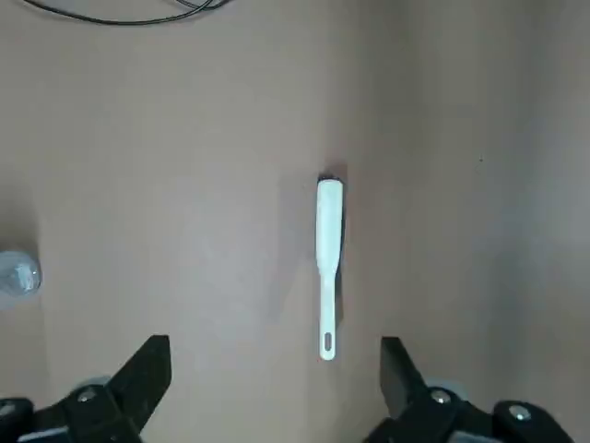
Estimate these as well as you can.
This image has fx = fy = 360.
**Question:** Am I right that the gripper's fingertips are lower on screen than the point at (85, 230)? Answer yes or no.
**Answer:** yes

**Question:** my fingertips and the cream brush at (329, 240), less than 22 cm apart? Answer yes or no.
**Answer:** no

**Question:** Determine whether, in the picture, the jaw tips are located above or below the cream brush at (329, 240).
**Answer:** below

